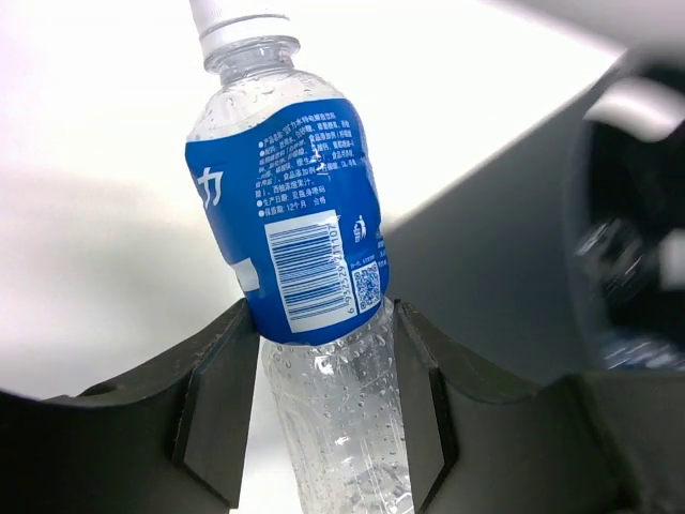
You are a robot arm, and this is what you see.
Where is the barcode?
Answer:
The barcode is on the bottle's label.
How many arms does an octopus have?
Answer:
An octopus has eight arms.
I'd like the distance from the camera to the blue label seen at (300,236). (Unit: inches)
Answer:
4.7 inches
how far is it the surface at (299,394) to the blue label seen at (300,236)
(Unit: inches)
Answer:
2.2 inches
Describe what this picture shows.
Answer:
A close-up from a gripper's camera shows a clear plastic bottle with a white cap and a blue label between two dark gripper fingers, with a blurry white and grey background.
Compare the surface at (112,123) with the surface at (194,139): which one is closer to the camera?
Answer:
the surface at (194,139)
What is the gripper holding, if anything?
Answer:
A plastic bottle
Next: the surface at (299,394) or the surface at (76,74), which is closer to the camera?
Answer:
the surface at (299,394)
